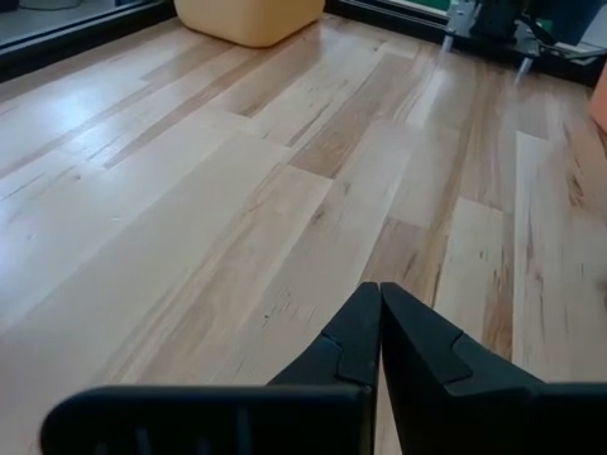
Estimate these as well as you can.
Judging by eye, the spot at <545, 240> is 27 centimeters from the camera.
Seen from the camera, the spot at <445, 264> lies at a depth of 24 centimeters.
Of the spot at <483, 177> and the spot at <511, 255>, the one farther from the camera is the spot at <483, 177>.
A straight line from the spot at <445, 264> to the spot at <426, 417> would be 19 centimeters long.
The distance from the camera to the spot at <426, 417> is 6 centimeters.
Measured from the camera, the farther of the spot at <240, 80> and the spot at <34, 127> is the spot at <240, 80>.
